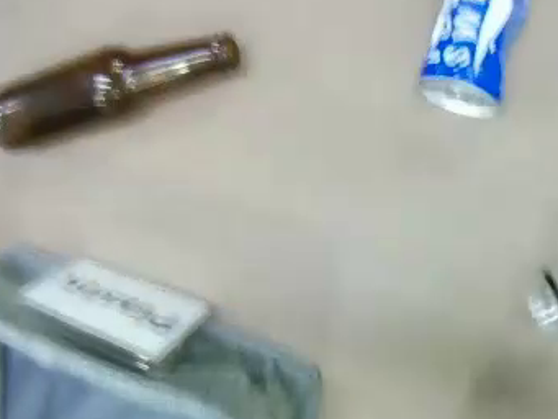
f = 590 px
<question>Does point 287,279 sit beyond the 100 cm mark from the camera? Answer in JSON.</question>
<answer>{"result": false}</answer>
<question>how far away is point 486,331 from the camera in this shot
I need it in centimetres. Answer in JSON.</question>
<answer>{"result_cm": 34.6}</answer>
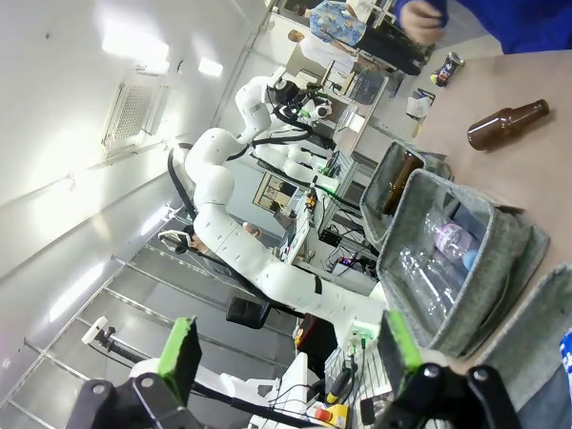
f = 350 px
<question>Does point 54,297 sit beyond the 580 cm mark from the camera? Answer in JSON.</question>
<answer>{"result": false}</answer>
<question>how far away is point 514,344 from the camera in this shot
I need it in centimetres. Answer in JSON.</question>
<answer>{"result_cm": 29.0}</answer>
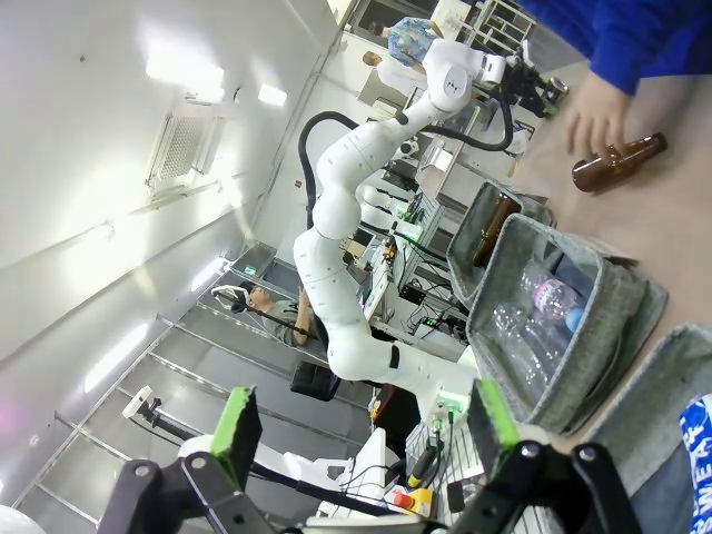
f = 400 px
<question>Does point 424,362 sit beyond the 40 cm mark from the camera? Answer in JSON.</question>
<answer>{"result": true}</answer>
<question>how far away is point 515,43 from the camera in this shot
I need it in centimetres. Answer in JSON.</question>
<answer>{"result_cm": 342.2}</answer>
